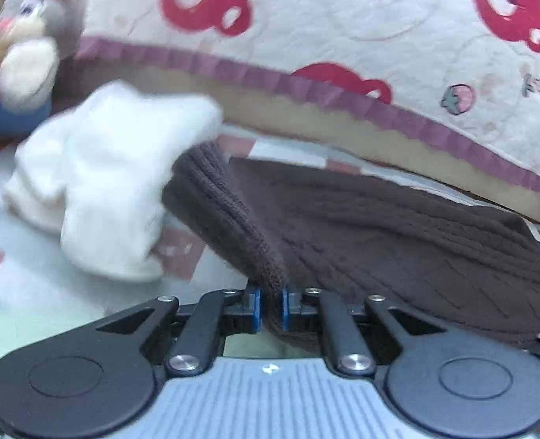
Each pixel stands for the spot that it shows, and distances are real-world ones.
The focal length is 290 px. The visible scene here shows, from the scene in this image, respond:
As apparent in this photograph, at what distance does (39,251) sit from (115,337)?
1.013 feet

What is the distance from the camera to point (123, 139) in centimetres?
32.0

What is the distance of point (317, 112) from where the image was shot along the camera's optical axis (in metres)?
0.516

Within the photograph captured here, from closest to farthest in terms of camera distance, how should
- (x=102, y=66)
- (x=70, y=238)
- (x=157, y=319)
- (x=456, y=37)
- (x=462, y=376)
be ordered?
1. (x=462, y=376)
2. (x=157, y=319)
3. (x=70, y=238)
4. (x=456, y=37)
5. (x=102, y=66)

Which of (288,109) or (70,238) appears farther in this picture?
(288,109)

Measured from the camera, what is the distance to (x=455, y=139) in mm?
481

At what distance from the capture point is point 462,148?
1.605 feet

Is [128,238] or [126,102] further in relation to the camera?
[126,102]

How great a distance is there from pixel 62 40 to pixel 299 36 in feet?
1.583

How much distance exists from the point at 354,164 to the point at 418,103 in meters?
0.171

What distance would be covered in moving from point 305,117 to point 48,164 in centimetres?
43.8

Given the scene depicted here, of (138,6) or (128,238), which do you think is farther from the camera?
(138,6)

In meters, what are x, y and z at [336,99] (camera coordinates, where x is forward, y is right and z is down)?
(0.487, 0.120, -0.214)

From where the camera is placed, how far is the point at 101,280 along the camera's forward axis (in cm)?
26.9

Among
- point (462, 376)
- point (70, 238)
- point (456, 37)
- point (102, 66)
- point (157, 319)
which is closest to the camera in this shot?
point (462, 376)

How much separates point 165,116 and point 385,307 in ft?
1.266

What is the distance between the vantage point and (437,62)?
0.401 m

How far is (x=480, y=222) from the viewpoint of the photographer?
0.402 meters

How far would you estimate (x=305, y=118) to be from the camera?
52.8cm

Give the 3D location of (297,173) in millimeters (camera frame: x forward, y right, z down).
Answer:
(425, 40, -67)

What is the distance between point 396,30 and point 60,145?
0.540 meters

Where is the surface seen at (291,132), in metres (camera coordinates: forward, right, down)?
(0.550, 0.042, -0.167)

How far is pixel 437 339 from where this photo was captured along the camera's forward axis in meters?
0.065
